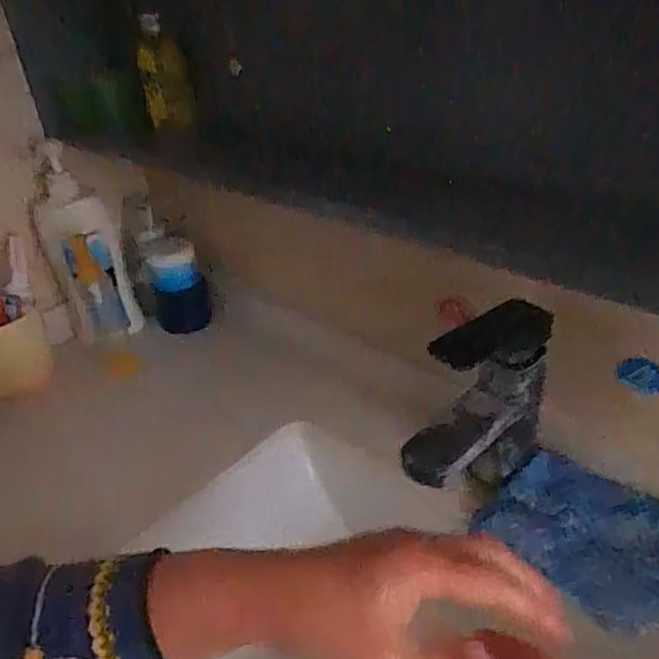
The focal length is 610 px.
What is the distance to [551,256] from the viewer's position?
34.9 centimetres

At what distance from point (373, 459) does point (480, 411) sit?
0.707ft

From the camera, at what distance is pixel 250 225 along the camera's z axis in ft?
2.204

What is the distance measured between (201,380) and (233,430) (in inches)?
3.54

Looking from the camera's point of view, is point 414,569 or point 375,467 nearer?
point 414,569

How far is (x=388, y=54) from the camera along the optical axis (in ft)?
0.441

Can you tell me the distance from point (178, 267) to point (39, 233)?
15.6 centimetres

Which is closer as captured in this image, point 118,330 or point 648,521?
point 648,521

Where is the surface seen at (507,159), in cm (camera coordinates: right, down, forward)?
(7.6, -7.2, 25.6)

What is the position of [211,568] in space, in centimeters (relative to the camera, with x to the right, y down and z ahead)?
(-5.9, 12.0, 30.3)

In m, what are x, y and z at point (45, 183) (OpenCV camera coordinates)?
(-0.309, -0.159, 0.668)

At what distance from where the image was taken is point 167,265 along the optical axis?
752mm

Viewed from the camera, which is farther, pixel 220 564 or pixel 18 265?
pixel 18 265

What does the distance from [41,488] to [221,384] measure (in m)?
0.254

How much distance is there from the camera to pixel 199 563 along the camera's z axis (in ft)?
0.995

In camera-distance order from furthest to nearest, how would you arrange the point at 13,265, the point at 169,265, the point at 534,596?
the point at 169,265 → the point at 13,265 → the point at 534,596

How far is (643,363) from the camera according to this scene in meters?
0.491

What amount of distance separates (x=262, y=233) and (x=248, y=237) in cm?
2.0

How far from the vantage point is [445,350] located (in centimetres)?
47.9

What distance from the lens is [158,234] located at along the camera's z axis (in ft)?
2.373

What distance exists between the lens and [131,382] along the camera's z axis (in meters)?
0.795

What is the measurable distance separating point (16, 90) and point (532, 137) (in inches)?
21.08

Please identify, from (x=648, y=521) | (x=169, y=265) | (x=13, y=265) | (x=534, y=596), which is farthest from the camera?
(x=169, y=265)
